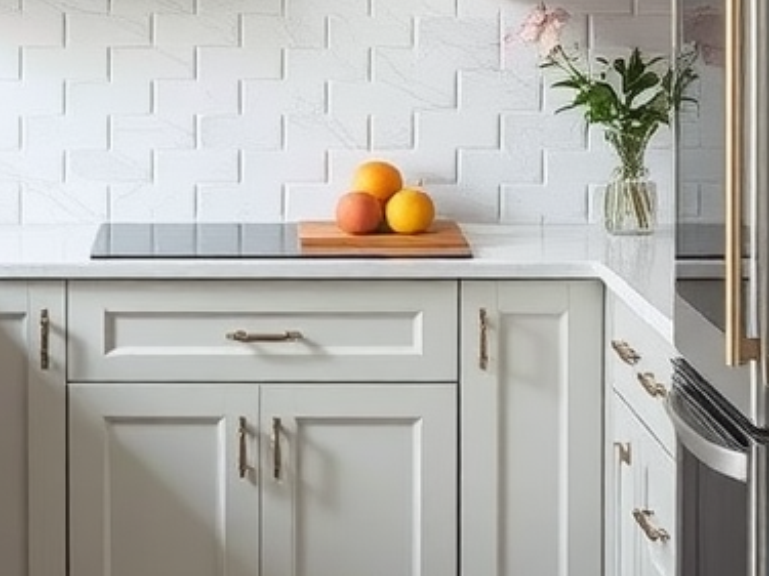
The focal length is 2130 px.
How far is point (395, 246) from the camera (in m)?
4.090
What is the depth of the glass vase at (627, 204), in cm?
430.1
